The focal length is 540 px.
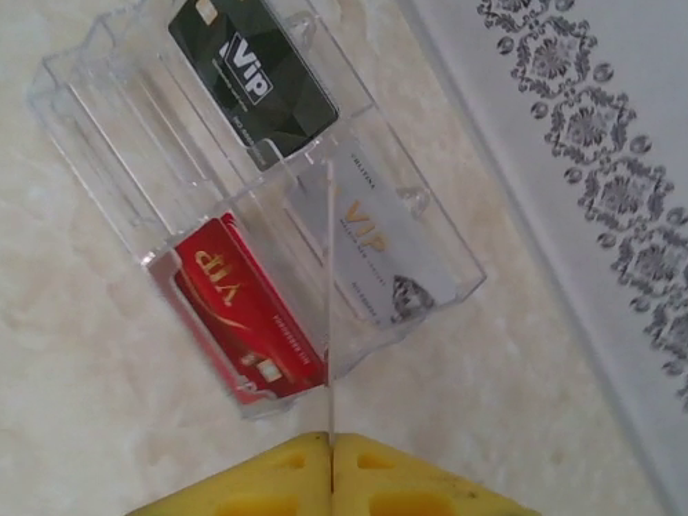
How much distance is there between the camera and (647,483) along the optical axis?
0.455m

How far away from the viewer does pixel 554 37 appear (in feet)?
1.352

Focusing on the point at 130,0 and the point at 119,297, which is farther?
the point at 130,0

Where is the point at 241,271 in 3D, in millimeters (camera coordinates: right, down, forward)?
(-47, 6, 247)

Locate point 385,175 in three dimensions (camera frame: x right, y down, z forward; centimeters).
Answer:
(1.8, -3.6, 24.2)

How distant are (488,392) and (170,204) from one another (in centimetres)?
24.7

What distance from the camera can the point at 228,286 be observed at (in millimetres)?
253

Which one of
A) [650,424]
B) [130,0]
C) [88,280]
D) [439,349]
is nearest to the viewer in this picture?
[88,280]

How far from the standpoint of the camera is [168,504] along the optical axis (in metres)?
0.068

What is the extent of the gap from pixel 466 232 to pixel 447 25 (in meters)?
0.184

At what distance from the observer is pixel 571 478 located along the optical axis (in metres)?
0.404

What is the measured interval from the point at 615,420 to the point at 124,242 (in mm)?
411

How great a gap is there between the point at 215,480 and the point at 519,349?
37.1cm

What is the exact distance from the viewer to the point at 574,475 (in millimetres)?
406

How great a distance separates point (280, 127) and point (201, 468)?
16.7cm

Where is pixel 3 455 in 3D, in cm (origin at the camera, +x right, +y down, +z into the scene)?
(-13.9, 8.1, 21.6)

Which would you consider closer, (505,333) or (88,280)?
(88,280)

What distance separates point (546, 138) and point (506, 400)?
21.3 cm

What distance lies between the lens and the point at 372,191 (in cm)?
24.6

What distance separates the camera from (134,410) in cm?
24.9

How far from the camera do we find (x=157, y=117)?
0.974 feet

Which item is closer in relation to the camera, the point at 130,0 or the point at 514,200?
the point at 130,0

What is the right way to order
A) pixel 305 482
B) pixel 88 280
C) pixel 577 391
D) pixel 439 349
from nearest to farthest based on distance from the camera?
pixel 305 482 → pixel 88 280 → pixel 439 349 → pixel 577 391
